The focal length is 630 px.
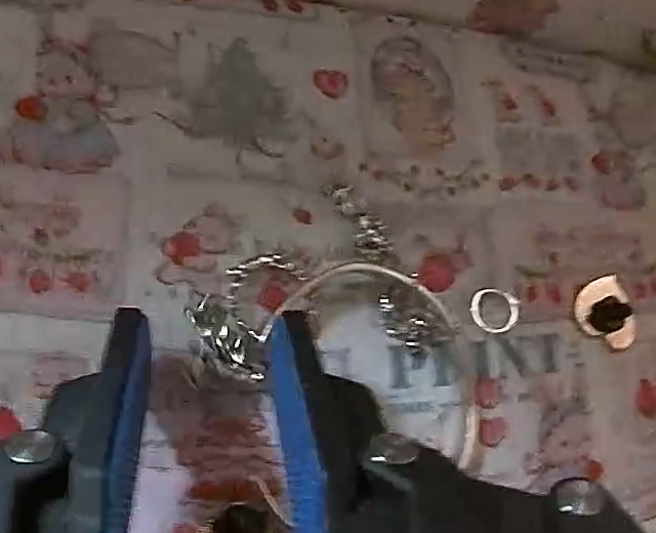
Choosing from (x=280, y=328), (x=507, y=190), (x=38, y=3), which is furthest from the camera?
(x=507, y=190)

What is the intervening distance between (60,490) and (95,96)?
100 mm

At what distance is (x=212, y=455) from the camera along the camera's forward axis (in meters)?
0.129

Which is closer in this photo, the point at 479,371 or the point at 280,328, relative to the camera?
the point at 280,328

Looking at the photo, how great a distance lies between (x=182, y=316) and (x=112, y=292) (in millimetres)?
16

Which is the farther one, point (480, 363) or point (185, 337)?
point (480, 363)

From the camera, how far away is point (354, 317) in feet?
0.491

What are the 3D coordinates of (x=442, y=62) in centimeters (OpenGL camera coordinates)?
(3.6, 6.0, -18.2)

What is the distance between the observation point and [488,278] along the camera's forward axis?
6.54 inches

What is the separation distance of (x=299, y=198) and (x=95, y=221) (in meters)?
0.049

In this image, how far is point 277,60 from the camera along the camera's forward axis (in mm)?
161

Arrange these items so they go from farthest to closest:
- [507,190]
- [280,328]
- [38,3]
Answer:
[507,190] → [38,3] → [280,328]

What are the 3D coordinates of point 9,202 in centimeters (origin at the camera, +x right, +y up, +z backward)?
(-6.9, 1.3, -12.5)

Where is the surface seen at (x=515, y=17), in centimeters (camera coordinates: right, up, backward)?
(6.3, 7.7, -18.7)

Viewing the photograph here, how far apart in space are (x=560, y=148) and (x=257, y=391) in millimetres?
121

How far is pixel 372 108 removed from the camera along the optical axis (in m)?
0.168

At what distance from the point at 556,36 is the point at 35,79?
166 millimetres

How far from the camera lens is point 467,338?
15.9 cm

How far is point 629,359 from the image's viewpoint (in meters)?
0.175

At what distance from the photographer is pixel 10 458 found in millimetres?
72

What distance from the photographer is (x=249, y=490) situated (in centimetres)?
13.0

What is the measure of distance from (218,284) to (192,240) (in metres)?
0.012
